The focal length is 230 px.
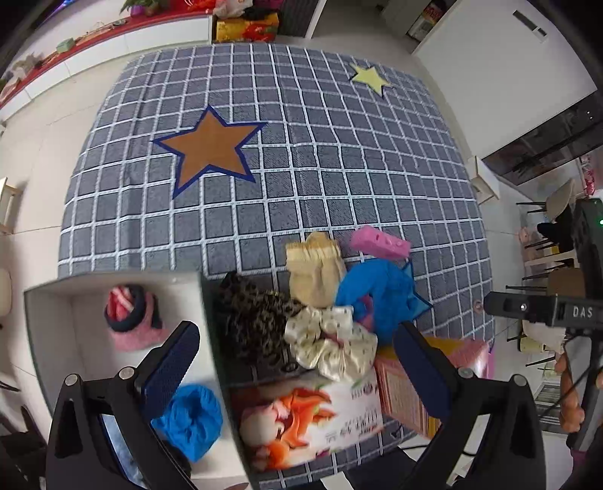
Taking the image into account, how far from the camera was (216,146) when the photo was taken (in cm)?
26.9

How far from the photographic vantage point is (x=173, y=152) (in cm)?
25.3

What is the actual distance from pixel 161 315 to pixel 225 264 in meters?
0.095

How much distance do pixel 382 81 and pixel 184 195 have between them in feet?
1.566

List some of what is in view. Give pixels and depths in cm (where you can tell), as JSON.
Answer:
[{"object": "spotted scrunchie", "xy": [253, 317], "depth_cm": 21.4}, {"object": "pink sponge", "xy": [378, 242], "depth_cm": 25.7}, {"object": "tan sock", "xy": [316, 271], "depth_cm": 23.9}, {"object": "checked rug", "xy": [301, 150], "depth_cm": 29.7}, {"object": "white box", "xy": [57, 323]}, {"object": "blue puff", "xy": [190, 421]}]

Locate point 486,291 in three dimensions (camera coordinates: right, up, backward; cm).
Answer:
(38.2, -7.0, -34.5)

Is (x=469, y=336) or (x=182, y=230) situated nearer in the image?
(x=182, y=230)

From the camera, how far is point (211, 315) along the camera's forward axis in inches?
7.42

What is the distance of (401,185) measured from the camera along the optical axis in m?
0.332

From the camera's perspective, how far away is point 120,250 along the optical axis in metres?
0.219

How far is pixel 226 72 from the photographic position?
0.968 feet

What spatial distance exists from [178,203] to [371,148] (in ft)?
0.966

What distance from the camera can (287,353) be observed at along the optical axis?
9.90 inches

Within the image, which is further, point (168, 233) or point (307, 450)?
point (168, 233)

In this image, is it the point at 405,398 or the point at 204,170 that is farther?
the point at 204,170

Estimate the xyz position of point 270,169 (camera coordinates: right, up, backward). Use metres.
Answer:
(-0.033, 0.113, -0.284)

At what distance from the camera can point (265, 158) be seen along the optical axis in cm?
28.3

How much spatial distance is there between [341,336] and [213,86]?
0.401 metres
